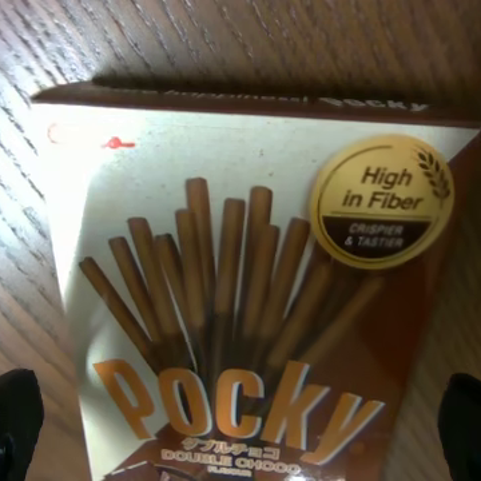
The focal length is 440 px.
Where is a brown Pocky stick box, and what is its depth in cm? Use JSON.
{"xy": [253, 211], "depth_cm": 7.7}
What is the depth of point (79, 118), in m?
0.072
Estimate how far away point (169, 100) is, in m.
0.075
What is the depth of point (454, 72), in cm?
8.9
